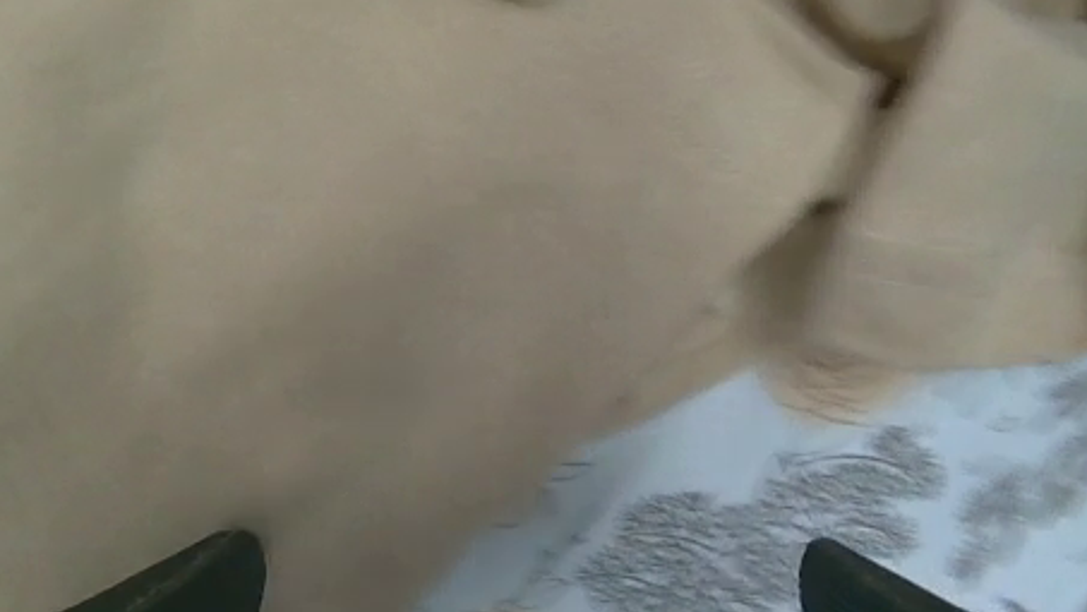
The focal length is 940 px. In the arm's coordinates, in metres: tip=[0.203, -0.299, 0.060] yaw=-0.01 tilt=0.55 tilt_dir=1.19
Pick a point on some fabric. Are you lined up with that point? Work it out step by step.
Fabric: pixel (272, 195)
Spot straight below the gripper: (498, 496)
Offset right in the image ~ -0.035 m
Offset up in the image ~ 0.055 m
Image right, in the arm's axes = (cos(yaw), sin(yaw)) = (cos(-0.01), sin(-0.01)) = (1.000, -0.010)
Image up, in the arm's axes = (-sin(yaw), cos(yaw)) = (0.010, 1.000)
Move = offset right * image right + offset up * image up = -0.035 * (1.000, -0.010) + 0.055 * (0.010, 1.000) = (-0.034, 0.055) m
Goal = tip + move = (0.203, -0.299) + (-0.034, 0.055) = (0.169, -0.244) m
Distance to move = sqrt((-0.034)**2 + 0.055**2) = 0.065 m
Lined up (within 0.02 m)? 0.065 >= 0.02, so no
